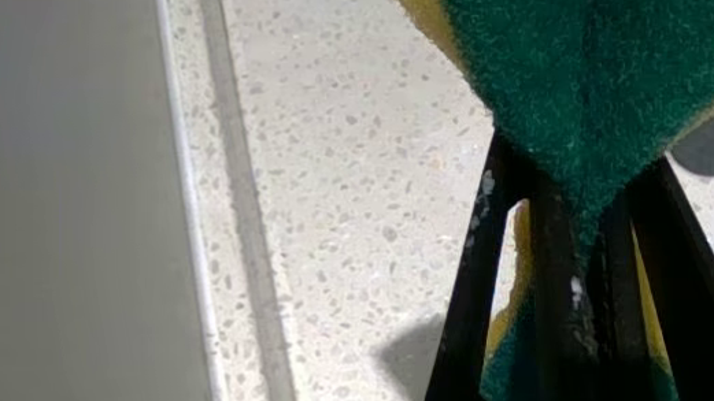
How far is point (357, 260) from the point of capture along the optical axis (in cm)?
32.8

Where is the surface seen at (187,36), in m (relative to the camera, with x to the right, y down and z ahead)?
(-0.067, -0.067, 0.375)

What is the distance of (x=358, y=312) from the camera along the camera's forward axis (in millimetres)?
319

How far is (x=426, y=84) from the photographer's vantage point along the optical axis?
35.5cm

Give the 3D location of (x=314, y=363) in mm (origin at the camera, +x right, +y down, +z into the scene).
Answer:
(-13, 56, 315)

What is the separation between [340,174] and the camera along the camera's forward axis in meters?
0.343

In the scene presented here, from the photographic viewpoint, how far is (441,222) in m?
0.329

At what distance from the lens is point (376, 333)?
1.035 feet

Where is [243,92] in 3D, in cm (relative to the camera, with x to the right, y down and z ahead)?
(-4.4, -4.4, 36.6)

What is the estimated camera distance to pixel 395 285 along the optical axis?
0.321 meters

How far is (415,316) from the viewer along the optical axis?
1.035 ft

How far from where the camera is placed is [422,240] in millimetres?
327
